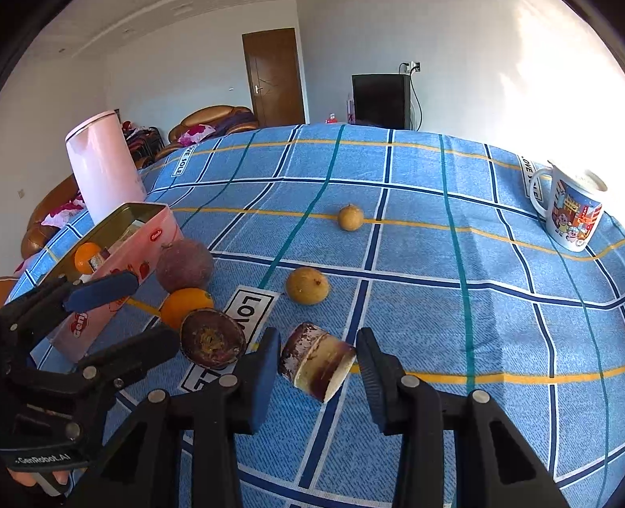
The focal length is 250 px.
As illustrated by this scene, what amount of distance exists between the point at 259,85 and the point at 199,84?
1.008 metres

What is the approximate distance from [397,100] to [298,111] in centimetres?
311.6

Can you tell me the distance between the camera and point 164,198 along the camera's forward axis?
1.237ft

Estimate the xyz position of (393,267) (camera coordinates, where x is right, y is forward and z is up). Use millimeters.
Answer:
(65, 188, -10)

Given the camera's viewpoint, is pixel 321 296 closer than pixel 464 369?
No

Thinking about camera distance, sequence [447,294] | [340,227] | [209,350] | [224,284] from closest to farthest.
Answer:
[209,350], [447,294], [224,284], [340,227]

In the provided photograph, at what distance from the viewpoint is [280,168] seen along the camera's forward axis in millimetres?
344

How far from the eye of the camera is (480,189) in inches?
10.41

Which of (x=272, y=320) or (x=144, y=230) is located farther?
(x=144, y=230)

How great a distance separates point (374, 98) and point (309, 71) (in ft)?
8.054

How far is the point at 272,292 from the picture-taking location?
0.183 meters

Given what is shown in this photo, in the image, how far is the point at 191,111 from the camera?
3.157 m

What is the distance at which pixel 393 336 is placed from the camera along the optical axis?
0.467ft

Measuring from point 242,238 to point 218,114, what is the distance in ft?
12.386

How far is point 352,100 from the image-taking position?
6.375ft

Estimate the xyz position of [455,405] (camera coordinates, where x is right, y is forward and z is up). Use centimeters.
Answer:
(4.9, 6.0, -5.1)

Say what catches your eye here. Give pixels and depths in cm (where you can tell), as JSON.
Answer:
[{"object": "printed mug", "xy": [571, 209]}, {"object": "pink kettle", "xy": [104, 168]}, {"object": "blue plaid cloth", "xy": [433, 314], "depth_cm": 14.7}]

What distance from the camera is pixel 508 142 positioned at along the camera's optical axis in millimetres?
758
